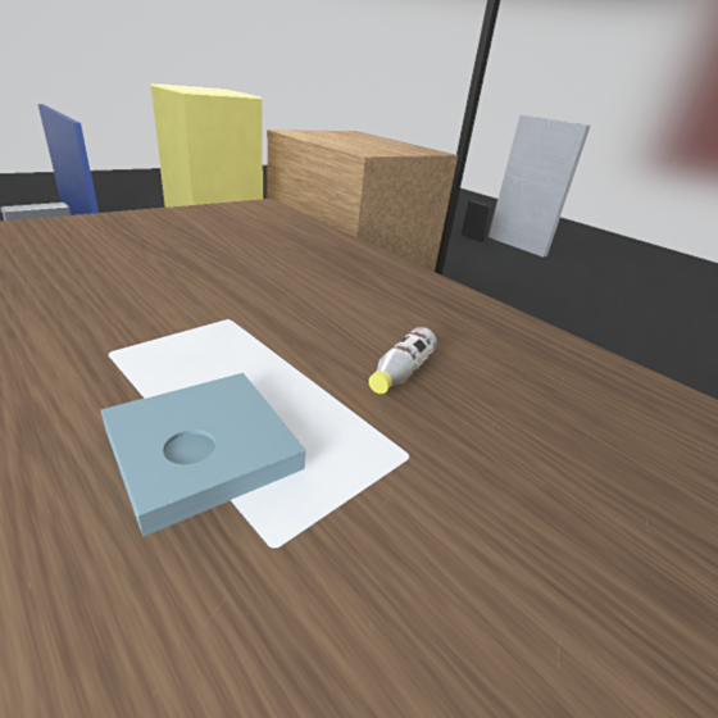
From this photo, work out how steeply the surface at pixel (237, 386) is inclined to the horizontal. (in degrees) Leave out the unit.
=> 0
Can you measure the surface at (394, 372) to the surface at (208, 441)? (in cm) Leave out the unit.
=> 27
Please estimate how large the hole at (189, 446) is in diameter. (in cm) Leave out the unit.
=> 5
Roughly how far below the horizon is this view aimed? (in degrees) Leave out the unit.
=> 32
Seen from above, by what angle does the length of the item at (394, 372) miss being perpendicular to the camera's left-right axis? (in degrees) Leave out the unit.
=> 27
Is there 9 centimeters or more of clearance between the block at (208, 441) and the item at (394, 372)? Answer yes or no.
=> yes
